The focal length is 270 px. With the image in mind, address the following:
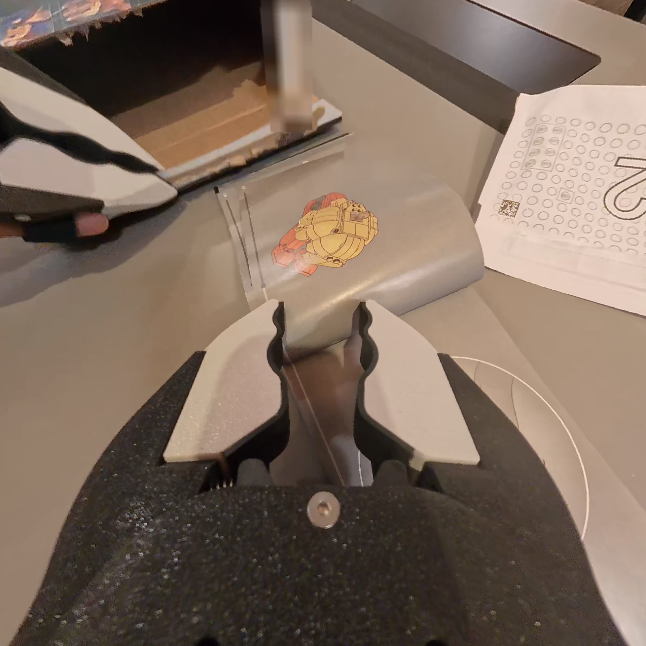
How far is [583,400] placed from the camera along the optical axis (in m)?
0.144

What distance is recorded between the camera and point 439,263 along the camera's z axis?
14.4 cm

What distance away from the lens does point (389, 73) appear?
25.9 cm

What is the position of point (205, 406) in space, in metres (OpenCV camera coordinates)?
(-0.032, 0.023, 0.073)

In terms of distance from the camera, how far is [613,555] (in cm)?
12.0

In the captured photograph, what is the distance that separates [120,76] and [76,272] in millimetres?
245

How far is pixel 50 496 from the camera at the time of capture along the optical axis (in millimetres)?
153

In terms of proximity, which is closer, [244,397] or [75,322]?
[244,397]

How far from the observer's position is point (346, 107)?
0.247 metres

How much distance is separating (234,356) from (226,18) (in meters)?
0.413

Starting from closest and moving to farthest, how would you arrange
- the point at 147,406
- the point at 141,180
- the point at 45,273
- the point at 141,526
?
1. the point at 141,526
2. the point at 147,406
3. the point at 141,180
4. the point at 45,273

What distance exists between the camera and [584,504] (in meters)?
0.127

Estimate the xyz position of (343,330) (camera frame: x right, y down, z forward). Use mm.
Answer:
(11, 4, 148)

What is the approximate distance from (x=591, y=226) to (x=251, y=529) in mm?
244

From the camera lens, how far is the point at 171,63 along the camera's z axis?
294mm

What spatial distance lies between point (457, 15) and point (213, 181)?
312 millimetres

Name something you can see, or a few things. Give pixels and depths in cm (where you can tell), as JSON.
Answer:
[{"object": "dark flat slab", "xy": [454, 46], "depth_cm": 26.4}, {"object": "box", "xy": [195, 122], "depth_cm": 25.6}, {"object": "grey table", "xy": [104, 349], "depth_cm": 18.4}, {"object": "curled clear plastic sheet", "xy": [402, 272]}, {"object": "thin white ring", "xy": [566, 430]}]

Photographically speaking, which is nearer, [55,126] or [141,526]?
[141,526]
